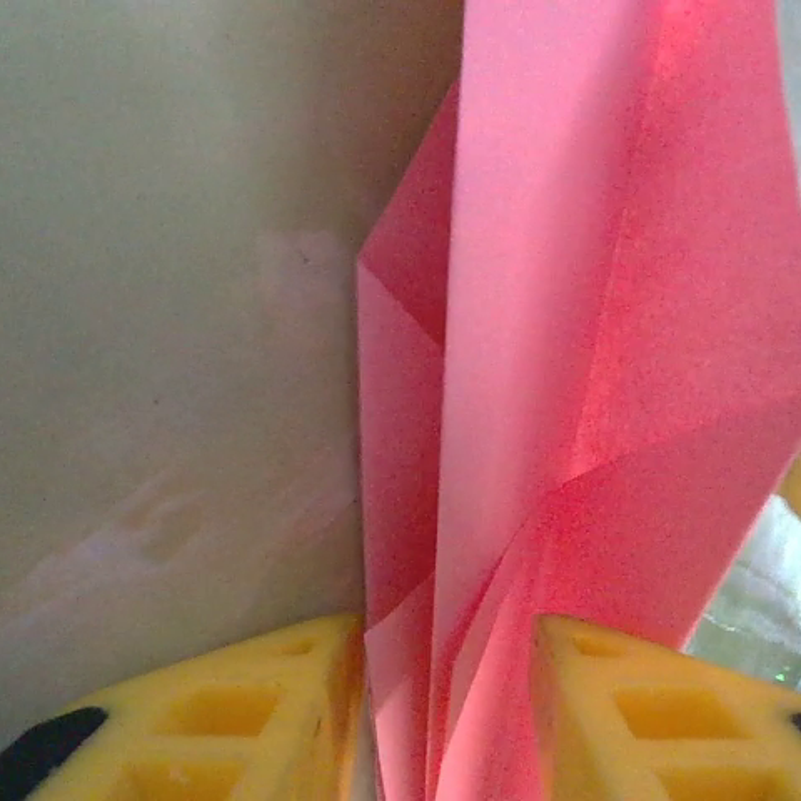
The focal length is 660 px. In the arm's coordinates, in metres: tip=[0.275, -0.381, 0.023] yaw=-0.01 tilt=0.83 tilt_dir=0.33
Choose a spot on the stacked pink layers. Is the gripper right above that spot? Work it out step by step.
Stacked pink layers: pixel (604, 334)
Spot straight below the gripper: (444, 604)
Offset right in the picture ≈ 0.025 m
Offset up in the picture ≈ 0.038 m
Picture right, in the arm's axes = (cos(yaw), sin(yaw)) = (cos(-0.01), sin(-0.01)) = (1.000, -0.010)
Picture up, in the arm's axes = (-sin(yaw), cos(yaw)) = (0.010, 1.000)
Move = offset right * picture right + offset up * picture up = 0.025 * (1.000, -0.010) + 0.038 * (0.010, 1.000) = (0.025, 0.038) m
Target = tip + move = (0.275, -0.381) + (0.025, 0.038) = (0.300, -0.343) m
Length of the move = sqrt(0.025^2 + 0.038^2) = 0.045 m
Lined up (within 0.02 m)? 0.045 >= 0.02, so no
